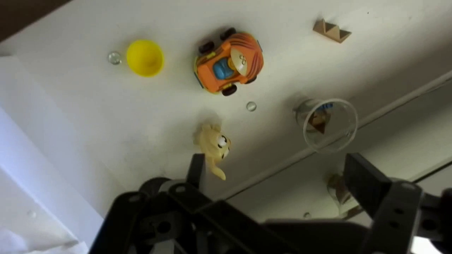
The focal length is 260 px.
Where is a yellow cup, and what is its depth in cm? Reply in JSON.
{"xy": [145, 58], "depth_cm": 44.8}
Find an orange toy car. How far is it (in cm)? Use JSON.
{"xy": [229, 63], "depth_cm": 42.5}
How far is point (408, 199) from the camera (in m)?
0.10
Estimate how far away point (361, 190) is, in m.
0.14
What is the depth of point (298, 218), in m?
0.63
